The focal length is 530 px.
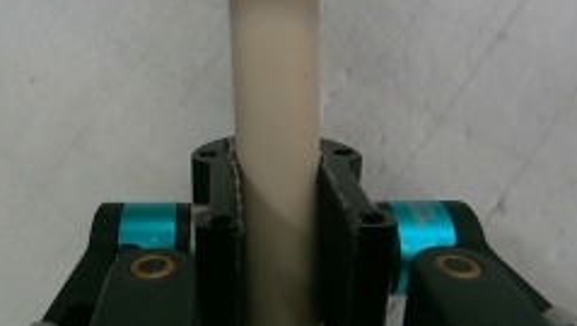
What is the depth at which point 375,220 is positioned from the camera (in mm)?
76

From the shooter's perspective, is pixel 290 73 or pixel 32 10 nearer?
pixel 290 73

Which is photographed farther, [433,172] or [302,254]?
[433,172]

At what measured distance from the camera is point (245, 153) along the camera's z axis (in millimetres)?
89

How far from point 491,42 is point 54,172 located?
11.6 centimetres

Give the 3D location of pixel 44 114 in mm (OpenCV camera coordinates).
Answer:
(-72, -14, 148)

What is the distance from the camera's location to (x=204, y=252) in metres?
0.073

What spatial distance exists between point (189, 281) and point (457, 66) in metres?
0.088

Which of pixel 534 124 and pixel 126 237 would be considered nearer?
pixel 126 237

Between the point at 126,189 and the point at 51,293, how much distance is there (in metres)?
0.033

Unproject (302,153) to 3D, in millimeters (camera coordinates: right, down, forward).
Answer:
(2, -2, 89)

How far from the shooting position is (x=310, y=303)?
0.089 m

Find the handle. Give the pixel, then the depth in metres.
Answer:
[274, 20], 0.084 metres

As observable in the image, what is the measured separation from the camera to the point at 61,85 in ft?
0.493

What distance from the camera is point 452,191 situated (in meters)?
0.116

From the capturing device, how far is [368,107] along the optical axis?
0.417 ft

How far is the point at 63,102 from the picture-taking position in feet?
0.485

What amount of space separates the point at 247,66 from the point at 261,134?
1.2 cm
